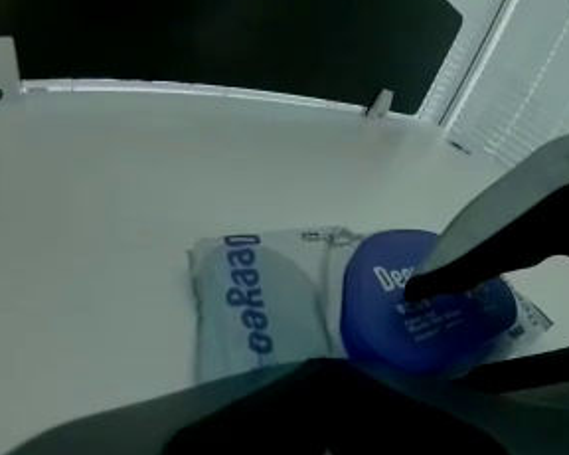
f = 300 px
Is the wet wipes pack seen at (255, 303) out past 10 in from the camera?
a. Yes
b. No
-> b
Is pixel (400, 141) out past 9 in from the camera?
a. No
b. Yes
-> b
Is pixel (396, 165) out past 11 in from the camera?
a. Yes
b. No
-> a
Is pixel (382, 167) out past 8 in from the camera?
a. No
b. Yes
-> b
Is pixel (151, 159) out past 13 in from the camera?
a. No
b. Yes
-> a
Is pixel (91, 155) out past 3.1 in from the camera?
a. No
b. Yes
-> b
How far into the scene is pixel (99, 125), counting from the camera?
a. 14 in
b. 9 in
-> b
